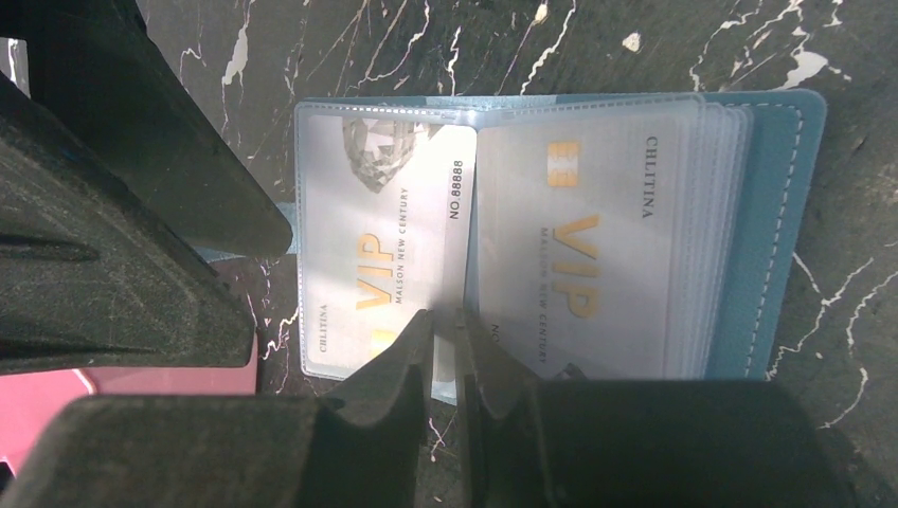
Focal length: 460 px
> Find the left/right offset of the whitish credit card seen at (x=384, y=168) relative to the tips of the gripper.
left: 1.2 cm
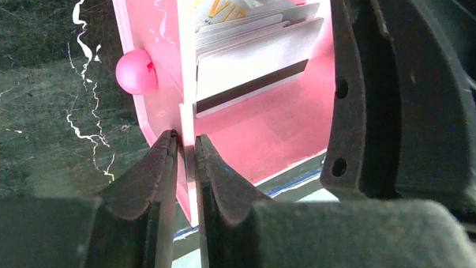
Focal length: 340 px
> Find the left/right offset of the small pink knob seen at (x=134, y=69) relative to the tips of the gripper.
left: 1.9 cm
